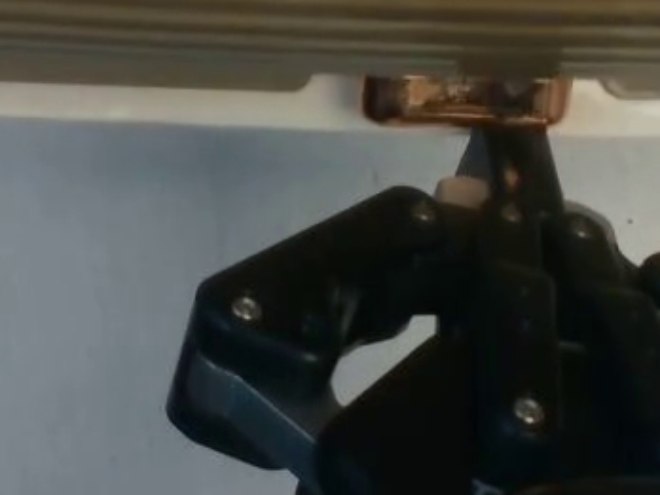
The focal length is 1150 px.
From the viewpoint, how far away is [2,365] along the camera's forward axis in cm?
44.1

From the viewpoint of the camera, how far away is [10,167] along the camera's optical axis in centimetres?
41.4

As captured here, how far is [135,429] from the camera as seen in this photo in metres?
0.450

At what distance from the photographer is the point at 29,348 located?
1.437 feet

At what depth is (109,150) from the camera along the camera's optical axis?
0.412 metres

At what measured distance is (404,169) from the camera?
411 mm

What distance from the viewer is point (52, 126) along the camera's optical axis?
1.343 ft

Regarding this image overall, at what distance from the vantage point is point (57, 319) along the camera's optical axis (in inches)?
17.08

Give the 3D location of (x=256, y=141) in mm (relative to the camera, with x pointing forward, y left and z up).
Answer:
(410, 26, 37)

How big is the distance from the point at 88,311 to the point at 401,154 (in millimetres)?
131

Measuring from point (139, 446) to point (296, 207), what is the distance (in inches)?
4.63

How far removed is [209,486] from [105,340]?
7.4cm

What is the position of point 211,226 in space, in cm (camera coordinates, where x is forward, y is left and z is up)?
(42.0, 4.3, 0.7)

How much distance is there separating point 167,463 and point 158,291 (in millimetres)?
74
